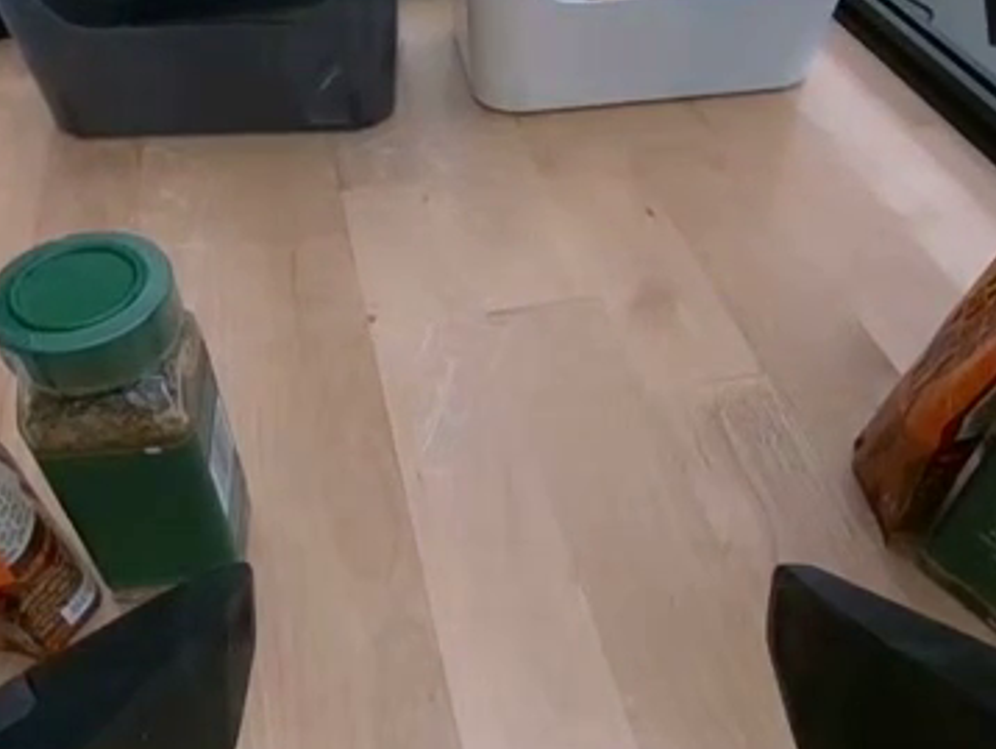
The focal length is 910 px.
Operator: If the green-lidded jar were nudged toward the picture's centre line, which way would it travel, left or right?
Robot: right
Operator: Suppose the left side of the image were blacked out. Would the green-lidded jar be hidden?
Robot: yes
